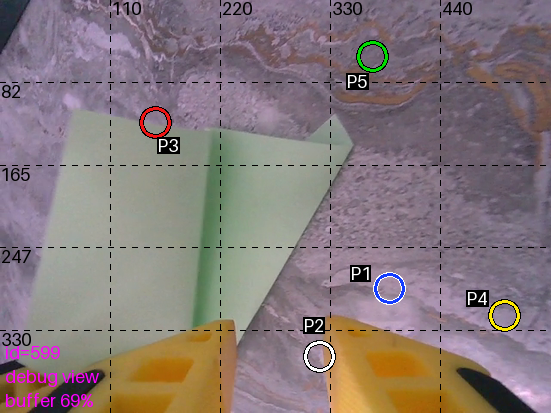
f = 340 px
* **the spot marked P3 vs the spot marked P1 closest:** the spot marked P1
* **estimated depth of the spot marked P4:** 0.102 metres
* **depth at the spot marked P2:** 0.147 metres
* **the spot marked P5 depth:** 0.116 metres
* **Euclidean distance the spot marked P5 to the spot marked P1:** 0.083 metres
